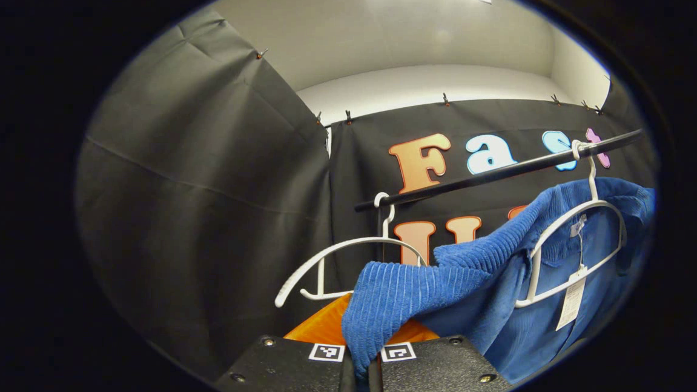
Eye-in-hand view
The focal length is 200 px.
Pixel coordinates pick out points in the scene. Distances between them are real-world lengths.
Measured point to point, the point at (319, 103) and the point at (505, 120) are 74.8 in apart.
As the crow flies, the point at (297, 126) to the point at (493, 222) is 34.9 in.
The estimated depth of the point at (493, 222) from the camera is 21.4 in.
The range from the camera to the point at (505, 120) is 25.2 in.
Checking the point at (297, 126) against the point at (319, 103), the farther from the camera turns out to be the point at (319, 103).
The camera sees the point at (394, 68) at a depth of 72.9 in.
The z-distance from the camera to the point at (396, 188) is 30.0 in.
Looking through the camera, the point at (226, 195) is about 15.6 in away.
